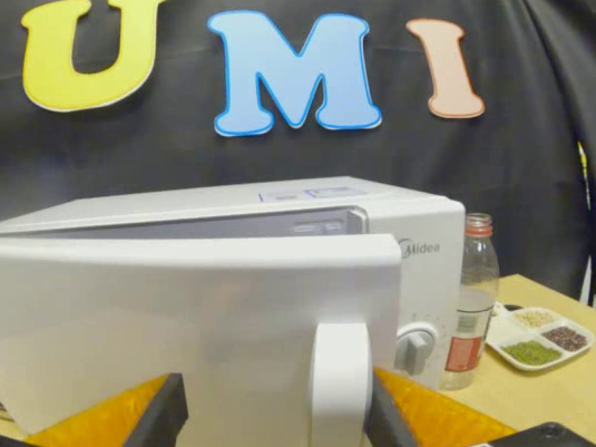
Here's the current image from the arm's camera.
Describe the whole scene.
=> A white microwave stands on a light-coloured table with its door open toward the camera. To its right are a clear bottle with a red cap and a white divided tray holding small grains or beans. Large colourful letters hang on a dark backdrop behind, and gripper fingers show at the bottom edge.
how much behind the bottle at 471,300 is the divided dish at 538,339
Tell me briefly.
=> Roughly 3.4 in farther from the camera.
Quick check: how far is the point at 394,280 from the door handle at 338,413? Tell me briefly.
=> Around 2.6 in.
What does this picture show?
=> It shows a white microwave with its door open on a table, seen from a gripper's camera.
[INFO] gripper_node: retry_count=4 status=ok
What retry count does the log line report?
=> The log line reports a retry count of 4.
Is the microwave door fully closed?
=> No, it's open.
